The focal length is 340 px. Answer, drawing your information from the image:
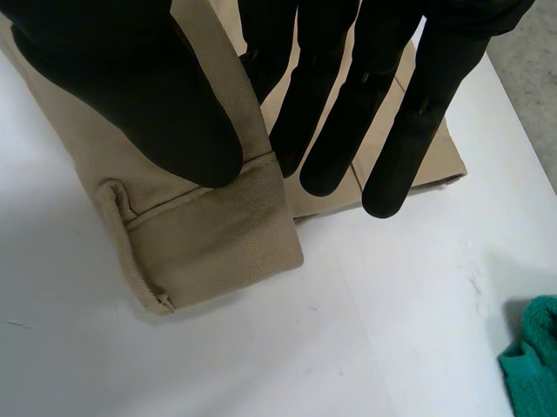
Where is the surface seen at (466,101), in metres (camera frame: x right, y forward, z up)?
(0.255, 0.455, 0.140)

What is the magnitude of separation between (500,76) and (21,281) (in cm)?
71.8

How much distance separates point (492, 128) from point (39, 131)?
1.729 ft

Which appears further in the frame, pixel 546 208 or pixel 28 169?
pixel 546 208

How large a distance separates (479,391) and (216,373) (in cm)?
22.1

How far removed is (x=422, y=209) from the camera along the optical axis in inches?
11.77

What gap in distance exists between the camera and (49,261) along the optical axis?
158 millimetres

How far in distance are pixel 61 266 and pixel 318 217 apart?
15.0 cm

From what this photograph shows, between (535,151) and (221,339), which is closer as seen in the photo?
(221,339)

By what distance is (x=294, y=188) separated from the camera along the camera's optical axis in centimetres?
23.5

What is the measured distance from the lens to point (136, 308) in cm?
16.9

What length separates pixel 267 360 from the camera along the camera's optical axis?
0.190 meters

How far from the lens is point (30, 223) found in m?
0.160

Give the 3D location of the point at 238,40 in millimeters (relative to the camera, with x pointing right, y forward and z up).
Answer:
(-28, 260, 126)

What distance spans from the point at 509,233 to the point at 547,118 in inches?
11.81

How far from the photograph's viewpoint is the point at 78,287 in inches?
6.31

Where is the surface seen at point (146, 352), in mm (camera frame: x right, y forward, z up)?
(-62, 163, -71)

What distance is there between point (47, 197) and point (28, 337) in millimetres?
65

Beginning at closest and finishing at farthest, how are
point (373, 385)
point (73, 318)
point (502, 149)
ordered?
point (73, 318) → point (373, 385) → point (502, 149)

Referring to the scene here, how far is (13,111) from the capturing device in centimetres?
17.2

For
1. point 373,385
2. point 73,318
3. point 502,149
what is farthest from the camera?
point 502,149

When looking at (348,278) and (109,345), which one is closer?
(109,345)

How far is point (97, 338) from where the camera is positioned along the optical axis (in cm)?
15.7
